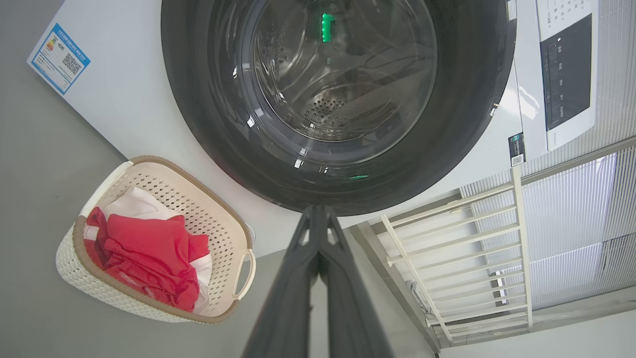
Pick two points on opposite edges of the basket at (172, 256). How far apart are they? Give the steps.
Actual size ≈ 29.1 cm
Edge pixels: (88, 202), (239, 299)
Size in pixels = √((239 − 88)² + (299 − 202)²) = 179 px
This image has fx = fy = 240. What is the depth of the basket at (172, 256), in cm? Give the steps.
Depth = focal length × actual size / size in pixels = 240 × 29.1 / 179 = 39.0 cm
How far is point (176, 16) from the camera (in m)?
0.31
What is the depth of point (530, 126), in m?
0.40
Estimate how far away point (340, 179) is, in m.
0.45
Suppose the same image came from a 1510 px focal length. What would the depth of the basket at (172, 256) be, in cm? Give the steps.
Depth = focal length × actual size / size in pixels = 1510 × 29.1 / 179 = 245.5 cm
